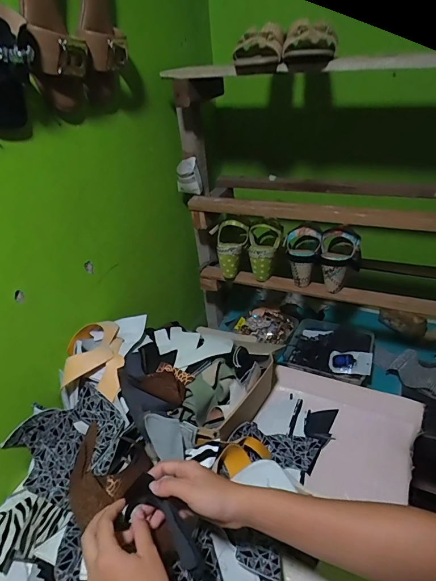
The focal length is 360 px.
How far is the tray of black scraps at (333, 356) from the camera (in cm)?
94.1
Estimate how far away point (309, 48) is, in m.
0.63
